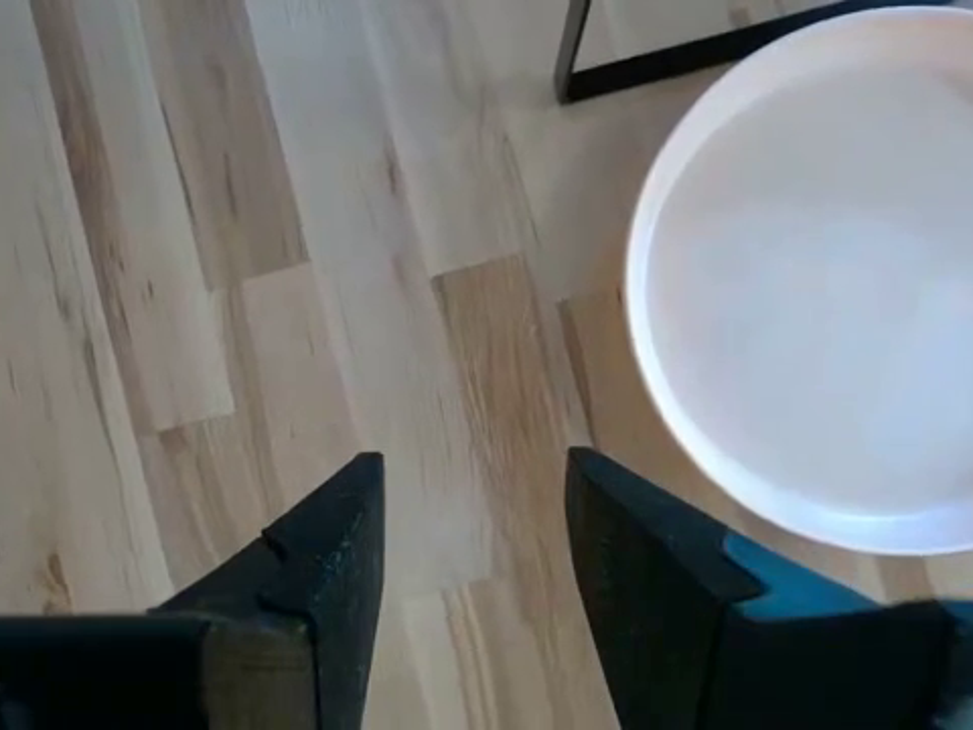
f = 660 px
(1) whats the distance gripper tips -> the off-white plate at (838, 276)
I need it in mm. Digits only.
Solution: 206
